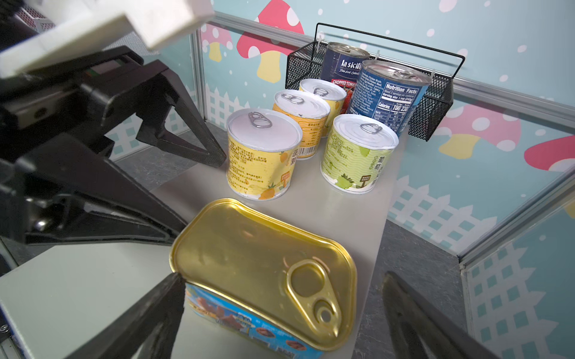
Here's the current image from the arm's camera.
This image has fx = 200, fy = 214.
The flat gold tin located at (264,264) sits 113 mm from the camera.
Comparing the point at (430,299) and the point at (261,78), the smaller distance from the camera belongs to the point at (430,299).
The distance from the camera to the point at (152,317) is 73 mm.
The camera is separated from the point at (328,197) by 232 mm.
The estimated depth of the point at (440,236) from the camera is 675 mm.
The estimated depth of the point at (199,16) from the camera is 86 mm.
